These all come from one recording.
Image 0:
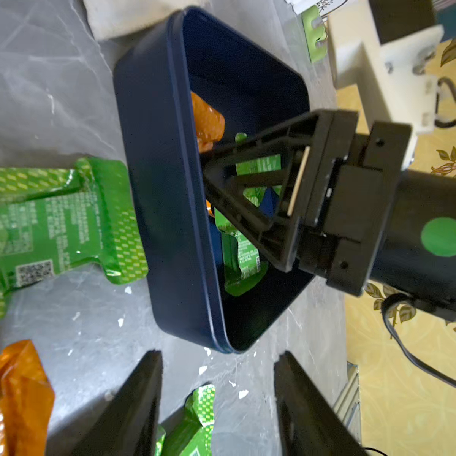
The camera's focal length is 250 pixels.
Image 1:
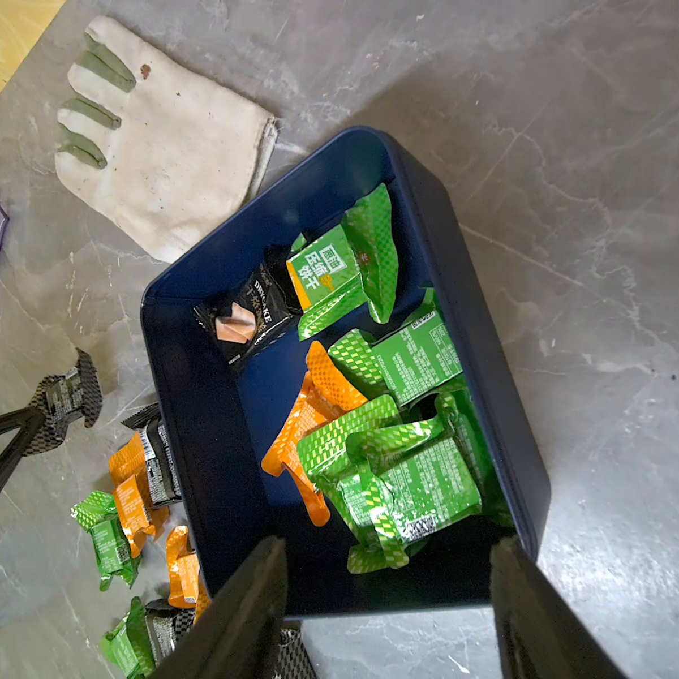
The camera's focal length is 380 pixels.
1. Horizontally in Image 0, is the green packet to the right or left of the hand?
left
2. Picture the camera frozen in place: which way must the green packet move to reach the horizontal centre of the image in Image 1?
right
